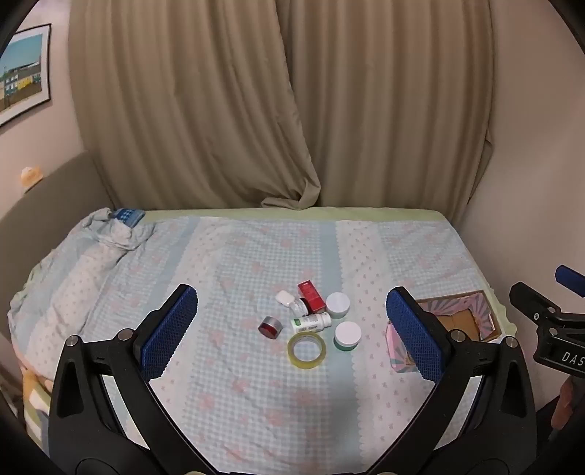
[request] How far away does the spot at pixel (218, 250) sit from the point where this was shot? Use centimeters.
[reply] 82.5 cm, roughly.
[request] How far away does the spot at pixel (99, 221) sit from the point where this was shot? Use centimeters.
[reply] 81.3 cm, roughly.
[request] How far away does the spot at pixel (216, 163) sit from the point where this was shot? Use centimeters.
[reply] 93.0 cm, roughly.
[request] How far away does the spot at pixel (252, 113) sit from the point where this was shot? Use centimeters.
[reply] 76.8 cm, roughly.
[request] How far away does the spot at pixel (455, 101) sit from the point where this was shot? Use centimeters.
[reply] 67.3 cm, roughly.
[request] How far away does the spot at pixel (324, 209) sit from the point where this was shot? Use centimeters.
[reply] 103.4 cm, roughly.
